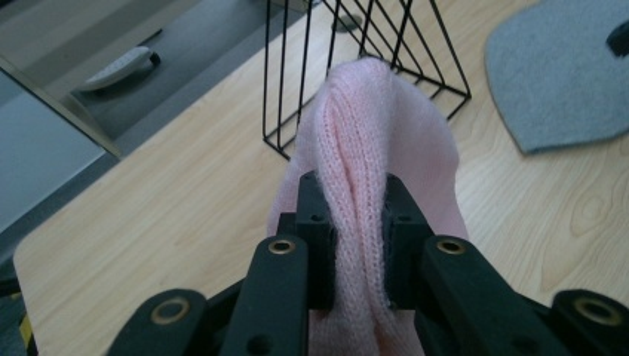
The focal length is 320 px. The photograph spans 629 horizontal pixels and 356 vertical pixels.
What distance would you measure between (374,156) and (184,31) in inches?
82.51

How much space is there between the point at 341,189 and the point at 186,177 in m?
0.356

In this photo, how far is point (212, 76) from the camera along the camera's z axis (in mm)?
1539

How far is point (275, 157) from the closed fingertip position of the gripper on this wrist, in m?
0.277

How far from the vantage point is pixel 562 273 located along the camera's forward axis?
0.248m

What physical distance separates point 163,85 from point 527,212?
169.4 cm

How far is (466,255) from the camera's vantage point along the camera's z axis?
0.222 feet

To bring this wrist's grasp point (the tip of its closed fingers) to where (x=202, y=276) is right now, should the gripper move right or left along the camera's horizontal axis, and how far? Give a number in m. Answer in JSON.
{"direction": "left", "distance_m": 0.122}

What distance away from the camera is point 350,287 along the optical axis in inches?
3.27

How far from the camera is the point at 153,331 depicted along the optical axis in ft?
0.173

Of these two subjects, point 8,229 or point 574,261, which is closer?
point 574,261

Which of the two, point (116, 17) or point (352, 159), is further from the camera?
point (116, 17)

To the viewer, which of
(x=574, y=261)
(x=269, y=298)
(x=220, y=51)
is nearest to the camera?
(x=269, y=298)

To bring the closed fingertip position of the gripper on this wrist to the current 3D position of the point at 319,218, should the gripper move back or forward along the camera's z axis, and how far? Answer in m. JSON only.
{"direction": "back", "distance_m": 0.032}

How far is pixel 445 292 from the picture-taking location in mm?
61

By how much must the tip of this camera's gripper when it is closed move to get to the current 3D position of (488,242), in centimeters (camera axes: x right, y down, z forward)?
(13.9, 4.7, 16.0)

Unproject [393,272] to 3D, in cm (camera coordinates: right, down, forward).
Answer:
(2.0, 2.4, 8.1)

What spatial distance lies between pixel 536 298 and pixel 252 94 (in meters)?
0.397

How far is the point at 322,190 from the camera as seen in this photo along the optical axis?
92 mm

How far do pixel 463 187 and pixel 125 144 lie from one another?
1.500 meters

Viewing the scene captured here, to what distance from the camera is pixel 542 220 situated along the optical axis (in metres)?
0.273

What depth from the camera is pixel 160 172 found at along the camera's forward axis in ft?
1.368

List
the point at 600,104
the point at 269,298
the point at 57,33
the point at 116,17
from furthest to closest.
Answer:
1. the point at 116,17
2. the point at 57,33
3. the point at 600,104
4. the point at 269,298

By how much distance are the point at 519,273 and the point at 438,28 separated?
338 mm

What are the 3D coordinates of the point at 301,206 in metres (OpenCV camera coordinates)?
(-0.004, 0.008, 0.086)

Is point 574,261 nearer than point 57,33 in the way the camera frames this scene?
Yes

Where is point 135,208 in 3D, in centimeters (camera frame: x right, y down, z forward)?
(-22.1, 3.7, 39.4)
